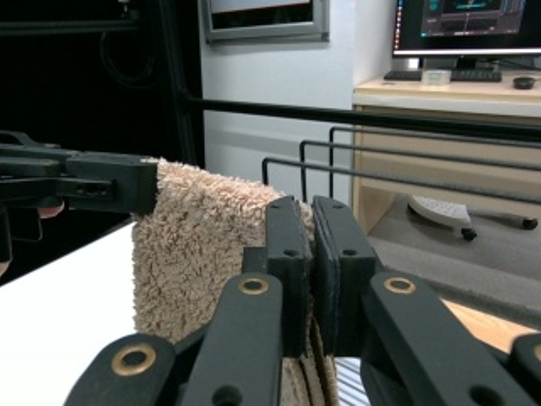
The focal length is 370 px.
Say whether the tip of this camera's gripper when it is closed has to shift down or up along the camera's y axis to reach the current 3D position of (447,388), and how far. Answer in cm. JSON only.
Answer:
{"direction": "down", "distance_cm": 1.7}

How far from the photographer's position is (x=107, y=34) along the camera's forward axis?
1446 millimetres

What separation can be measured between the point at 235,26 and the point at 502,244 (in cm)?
158.3

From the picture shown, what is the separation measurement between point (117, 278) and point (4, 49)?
107.3cm

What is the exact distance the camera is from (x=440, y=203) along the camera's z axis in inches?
74.95

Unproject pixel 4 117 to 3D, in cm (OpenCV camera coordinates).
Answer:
(-90.3, -29.0, 123.8)

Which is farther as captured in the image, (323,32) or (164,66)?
(164,66)

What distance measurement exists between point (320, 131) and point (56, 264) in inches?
47.46

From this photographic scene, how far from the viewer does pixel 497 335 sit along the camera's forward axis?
1.509ft

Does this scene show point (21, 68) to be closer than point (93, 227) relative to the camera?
Yes

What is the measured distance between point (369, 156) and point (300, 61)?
49.0 cm

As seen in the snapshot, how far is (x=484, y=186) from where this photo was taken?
1.338 meters

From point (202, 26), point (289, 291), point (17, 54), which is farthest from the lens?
point (202, 26)

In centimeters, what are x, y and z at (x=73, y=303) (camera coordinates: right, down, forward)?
(-28.9, 14.7, 53.6)

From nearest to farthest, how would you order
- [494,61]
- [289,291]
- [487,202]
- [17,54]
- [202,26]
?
[289,291] → [17,54] → [487,202] → [494,61] → [202,26]

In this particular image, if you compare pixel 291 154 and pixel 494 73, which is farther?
pixel 291 154

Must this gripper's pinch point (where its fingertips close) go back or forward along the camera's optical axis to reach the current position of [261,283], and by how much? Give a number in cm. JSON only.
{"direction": "back", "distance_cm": 4.0}

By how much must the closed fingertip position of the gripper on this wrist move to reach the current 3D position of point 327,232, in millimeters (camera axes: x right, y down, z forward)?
(5, 1, -22)

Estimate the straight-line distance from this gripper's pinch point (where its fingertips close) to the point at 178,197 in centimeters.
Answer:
8.3

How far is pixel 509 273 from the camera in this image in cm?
151.2

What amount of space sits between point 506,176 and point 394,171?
39.7 centimetres

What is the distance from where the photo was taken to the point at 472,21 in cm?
147.8

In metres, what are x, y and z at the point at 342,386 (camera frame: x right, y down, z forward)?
(0.076, 0.195, 0.389)

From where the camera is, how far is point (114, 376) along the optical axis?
51 millimetres

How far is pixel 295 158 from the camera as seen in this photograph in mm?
1731

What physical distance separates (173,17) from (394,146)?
1019mm

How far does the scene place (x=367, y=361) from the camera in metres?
0.076
